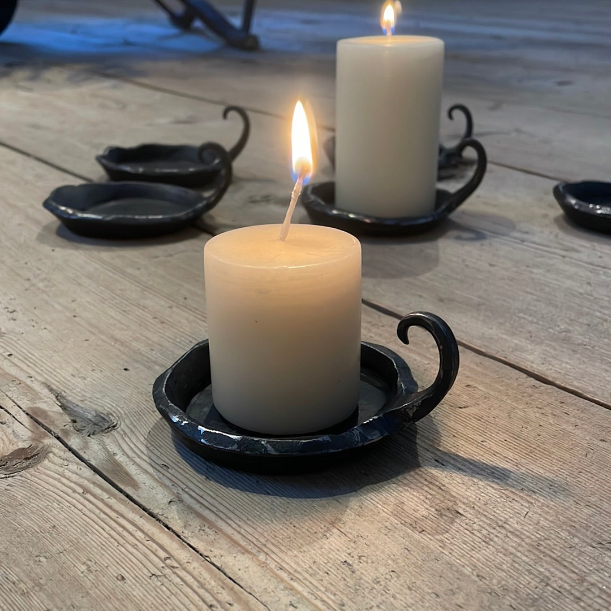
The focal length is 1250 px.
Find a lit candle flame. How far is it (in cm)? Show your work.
Position in the image: (299, 160)
Edge pixels: (283, 241), (300, 101)
Span in the image = sqrt((300 - 283)^2 + (241 - 101)^2) = 141 px
Actual span: about 6.2 cm
Distance from the camera = focal length * actual span / span in the image = 1250 * 6.2 / 141 = 55.0 cm
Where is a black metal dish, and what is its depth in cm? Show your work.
Position in the image: (317, 446)
Edge pixels: (172, 429), (454, 378)
Span in the image = sqrt((454 - 172)^2 + (429 - 378)^2) = 287 px
Actual span: about 12.1 cm
Distance from the camera = focal length * actual span / span in the image = 1250 * 12.1 / 287 = 52.7 cm
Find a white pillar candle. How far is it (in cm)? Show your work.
Position in the image: (284, 327)
Edge pixels: (279, 225), (288, 434)
Span in the image = sqrt((288 - 279)^2 + (434 - 225)^2) = 209 px
Actual span: about 8.9 cm
Distance from the camera = focal length * actual span / span in the image = 1250 * 8.9 / 209 = 53.2 cm
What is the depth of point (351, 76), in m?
0.806
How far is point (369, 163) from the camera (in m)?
0.819
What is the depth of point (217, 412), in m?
0.560
